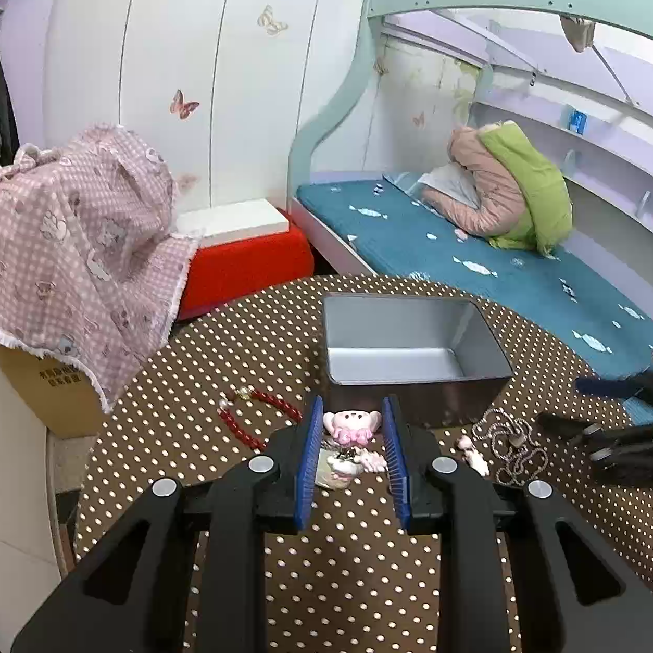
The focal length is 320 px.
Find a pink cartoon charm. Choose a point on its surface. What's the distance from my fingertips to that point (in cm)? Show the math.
Where the fingertips would meet: pixel (351, 407), depth ≈ 13.1 cm
Pink cartoon charm: pixel (352, 429), depth ≈ 11.6 cm
Forward = object depth - fingertip depth = 11.6 - 13.1 = -1.5 cm
Right of the fingertips ≈ 0.1 cm
Down from the fingertips ≈ 0.5 cm
Total distance = √(forward² + right² + down²) = √((-1.5)² + 0.1² + 0.5²) = 1.6 cm
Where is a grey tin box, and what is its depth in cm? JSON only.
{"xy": [430, 351], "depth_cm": 32.2}
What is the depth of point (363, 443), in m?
0.12
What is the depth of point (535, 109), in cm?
125.0
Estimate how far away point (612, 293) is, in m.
1.15
